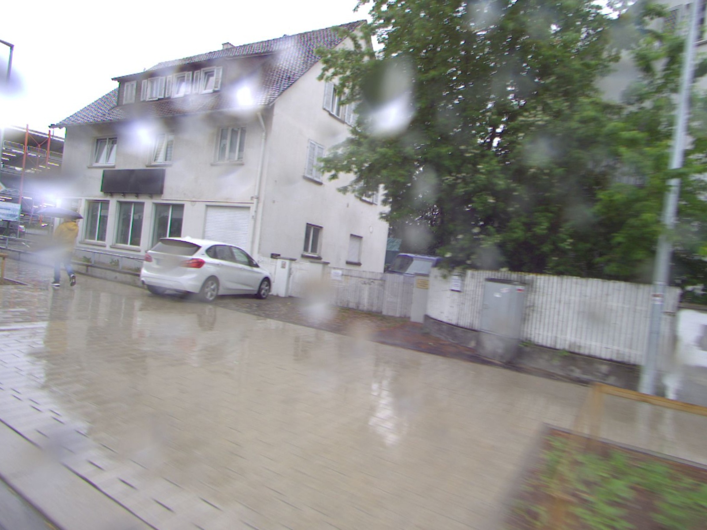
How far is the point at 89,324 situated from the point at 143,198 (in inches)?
541

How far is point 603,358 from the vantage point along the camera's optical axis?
6623 millimetres

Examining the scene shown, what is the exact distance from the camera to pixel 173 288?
423 inches

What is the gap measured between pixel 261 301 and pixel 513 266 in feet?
24.6

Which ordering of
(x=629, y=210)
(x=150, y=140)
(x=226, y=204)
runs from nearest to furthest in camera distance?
(x=629, y=210)
(x=226, y=204)
(x=150, y=140)

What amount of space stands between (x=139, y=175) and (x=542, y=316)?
59.5 feet

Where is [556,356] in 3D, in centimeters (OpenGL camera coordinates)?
(339, -147, -706)

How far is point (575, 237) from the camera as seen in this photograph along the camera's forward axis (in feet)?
28.0

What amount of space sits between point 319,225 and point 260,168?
3740 millimetres

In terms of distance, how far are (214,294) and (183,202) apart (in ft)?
26.3

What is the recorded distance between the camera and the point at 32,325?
681 cm

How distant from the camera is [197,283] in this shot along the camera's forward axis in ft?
35.6

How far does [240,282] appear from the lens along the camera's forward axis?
12439mm

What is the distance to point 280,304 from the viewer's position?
13216mm

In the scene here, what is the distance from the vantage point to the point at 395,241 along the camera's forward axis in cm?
3560

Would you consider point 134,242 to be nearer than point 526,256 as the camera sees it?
No

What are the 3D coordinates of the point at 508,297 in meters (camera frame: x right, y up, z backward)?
(2.76, -0.56, -7.58)

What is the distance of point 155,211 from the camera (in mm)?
19398

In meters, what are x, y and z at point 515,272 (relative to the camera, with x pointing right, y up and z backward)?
(3.46, -0.16, -9.11)

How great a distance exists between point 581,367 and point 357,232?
49.7 feet

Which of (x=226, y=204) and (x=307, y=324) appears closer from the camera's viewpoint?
(x=307, y=324)

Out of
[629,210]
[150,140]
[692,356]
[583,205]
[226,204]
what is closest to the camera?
[692,356]

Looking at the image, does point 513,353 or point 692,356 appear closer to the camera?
point 692,356
